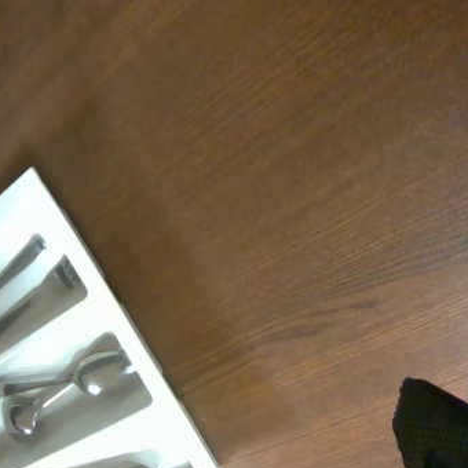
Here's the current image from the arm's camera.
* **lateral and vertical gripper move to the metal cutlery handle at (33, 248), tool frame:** left: 5.6 in, down: 4.7 in
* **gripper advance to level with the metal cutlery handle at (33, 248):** 12.3 in
